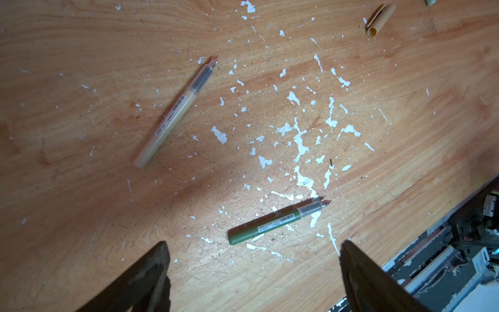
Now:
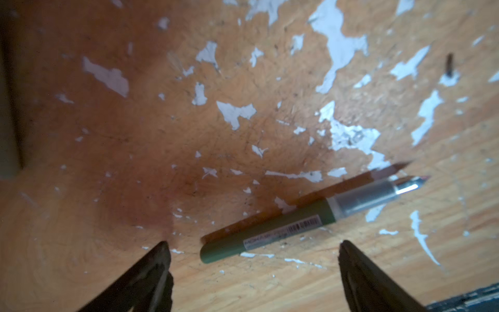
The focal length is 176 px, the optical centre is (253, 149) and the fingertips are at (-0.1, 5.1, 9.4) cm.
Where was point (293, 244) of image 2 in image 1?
[277, 240]
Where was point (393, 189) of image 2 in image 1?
[320, 204]
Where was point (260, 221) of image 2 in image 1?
[263, 221]
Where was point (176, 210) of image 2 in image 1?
[221, 207]
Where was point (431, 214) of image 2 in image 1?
[335, 225]
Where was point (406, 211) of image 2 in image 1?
[325, 222]
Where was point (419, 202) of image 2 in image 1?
[330, 218]
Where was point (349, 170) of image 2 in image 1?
[304, 196]
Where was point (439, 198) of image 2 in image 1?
[336, 216]
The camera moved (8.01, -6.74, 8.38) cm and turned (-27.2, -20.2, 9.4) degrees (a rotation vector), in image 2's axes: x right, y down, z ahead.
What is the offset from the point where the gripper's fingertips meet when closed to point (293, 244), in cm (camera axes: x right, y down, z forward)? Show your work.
Match in image 1: (277, 240)
Lens distortion: small
Without the rotation = (277, 240) rotated by (27.2, 20.2, -9.4) degrees = (349, 144)
Parallax in y = 144 - 244 = -100 px
Pixels from centre = 144 - 149 = -5 px
Depth = (focal length × move down - pixels from centre × move ahead) / parallax = (176 × (-6.74) - (-5) × 8.38) / (-100) = (-1186.24 - (-41.9)) / (-100) = -1144.34 / (-100) = 11.4 cm
Right of the camera ≈ 2.6 cm
Down from the camera ≈ 5.7 cm
From the fingertips = (right, down, depth) - fingertips = (2.6, 5.7, 11.4) - (-0.1, 5.1, 9.4) = (2.7, 0.6, 2.0) cm
Is that point where the fingertips would close? no
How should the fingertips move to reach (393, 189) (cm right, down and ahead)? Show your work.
Match in image 1: (320, 204)
Lens distortion: small, but non-square pixels can throw off triangulation
Estimated depth ≈ 8.2 cm
Right of the camera = (x - centre x) × depth / focal length = (393 - 253) × 8.2 / 176 = 6.5 cm
Down from the camera = (y - centre y) × depth / focal length = (189 - 149) × 8.2 / 176 = 1.9 cm
From the fingertips = (right, down, depth) - fingertips = (6.5, 1.9, 8.2) - (-0.1, 5.1, 9.4) = (6.6, -3.2, -1.2) cm
Is that point where the fingertips would close? no
